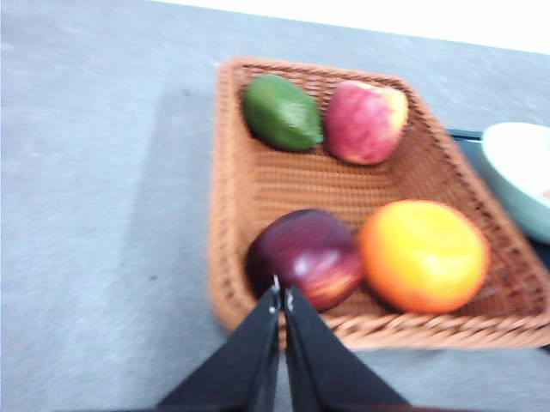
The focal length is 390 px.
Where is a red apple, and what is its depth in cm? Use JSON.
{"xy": [365, 119], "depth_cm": 32.6}
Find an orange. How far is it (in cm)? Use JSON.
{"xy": [424, 253], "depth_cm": 22.2}
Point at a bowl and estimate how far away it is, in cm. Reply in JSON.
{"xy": [510, 143], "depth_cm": 38.3}
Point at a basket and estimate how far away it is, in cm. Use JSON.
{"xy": [260, 182], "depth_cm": 33.2}
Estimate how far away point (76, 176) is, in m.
0.318
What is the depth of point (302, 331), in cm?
9.5
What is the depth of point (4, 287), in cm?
23.9
